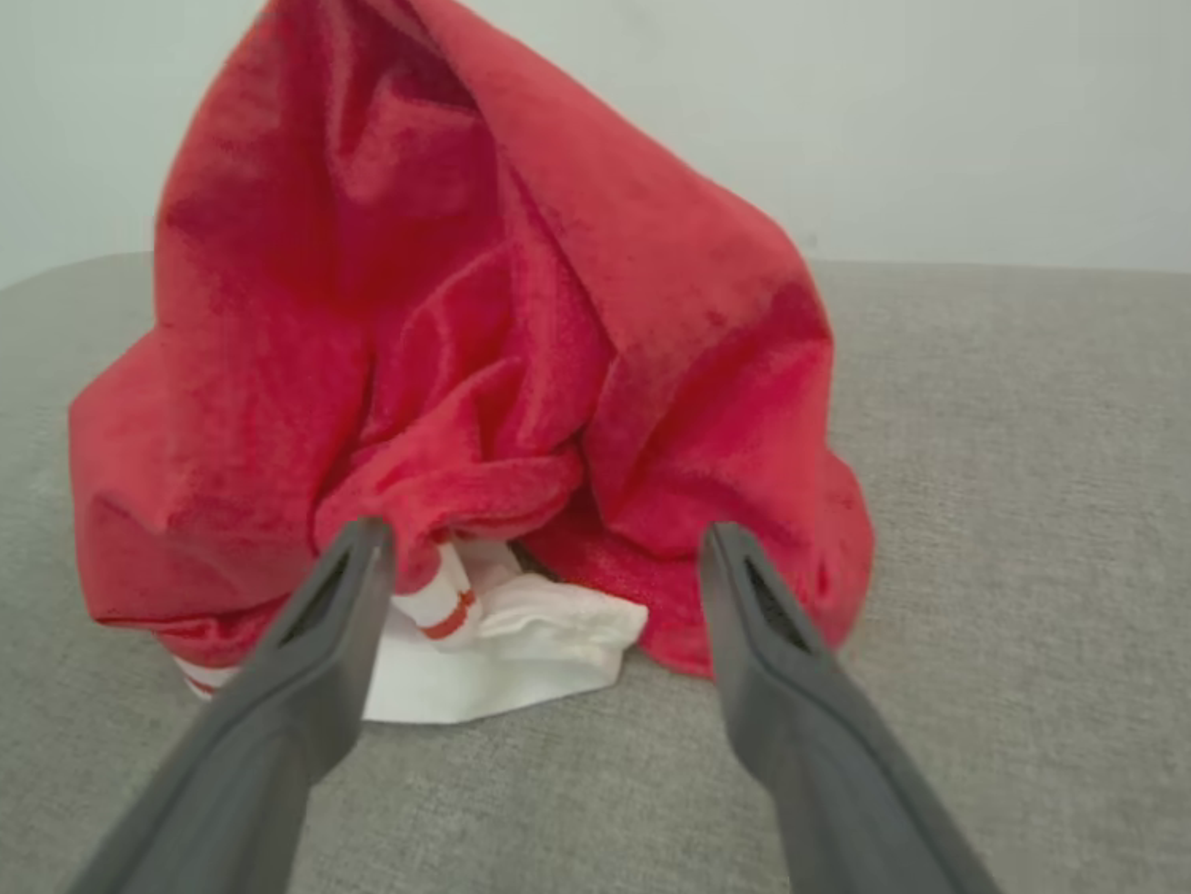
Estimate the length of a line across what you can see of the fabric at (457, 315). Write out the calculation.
Real size: about 14.5 cm
Endpoints: (157, 311), (826, 320)
Apparent size = sqrt((826 - 157)^2 + (320 - 311)^2) = 669 px
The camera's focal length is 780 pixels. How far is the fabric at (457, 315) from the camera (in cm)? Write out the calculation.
Depth = focal length * real size / apparent size = 780 * 14.5 / 669 = 16.9 cm
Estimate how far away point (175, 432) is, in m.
0.169
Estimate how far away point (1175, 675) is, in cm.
16.3
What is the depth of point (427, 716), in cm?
18.5
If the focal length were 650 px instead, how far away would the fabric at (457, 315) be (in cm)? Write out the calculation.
Depth = focal length * real size / apparent size = 650 * 14.5 / 669 = 14.1 cm
